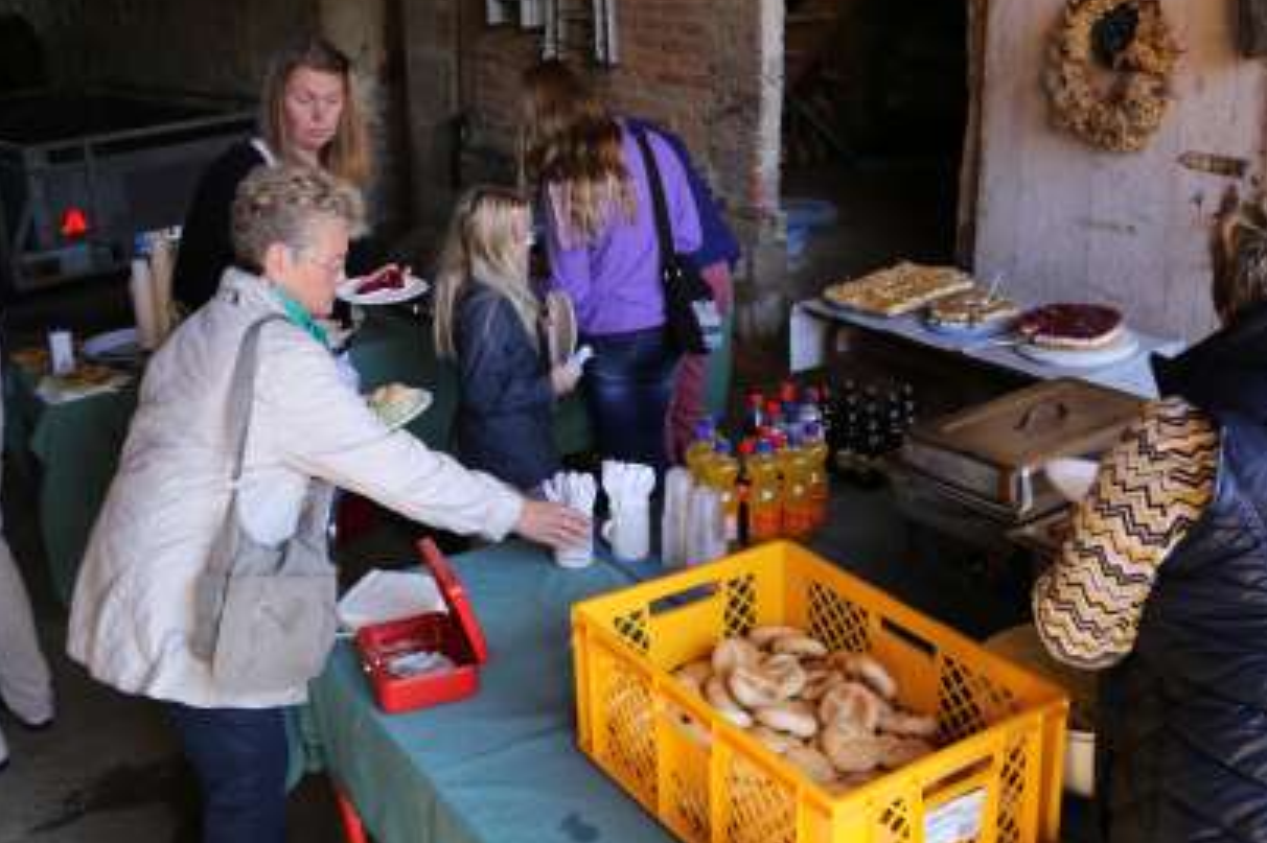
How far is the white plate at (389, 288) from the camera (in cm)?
524.6
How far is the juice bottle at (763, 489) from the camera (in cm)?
327.3
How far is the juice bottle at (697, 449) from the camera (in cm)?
325.2
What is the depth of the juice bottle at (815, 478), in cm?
335.7
